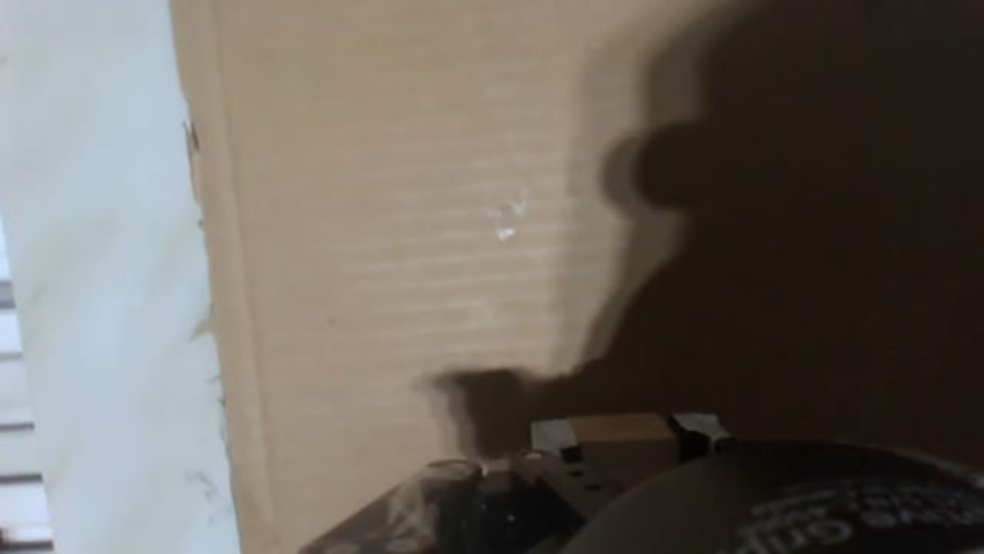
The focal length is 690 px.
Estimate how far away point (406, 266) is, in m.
0.237
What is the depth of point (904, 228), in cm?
22.8
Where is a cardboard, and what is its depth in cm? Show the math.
Position in the image: (438, 240)
Endpoints: (211, 277), (901, 277)
Size in pixels = 901 - 211 = 690 px
Physical size ≈ 23.2 cm
Distance from the camera = focal length · physical size / size in pixels = 690 · 23.2 / 690 = 23.2 cm
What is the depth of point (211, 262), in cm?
24.1
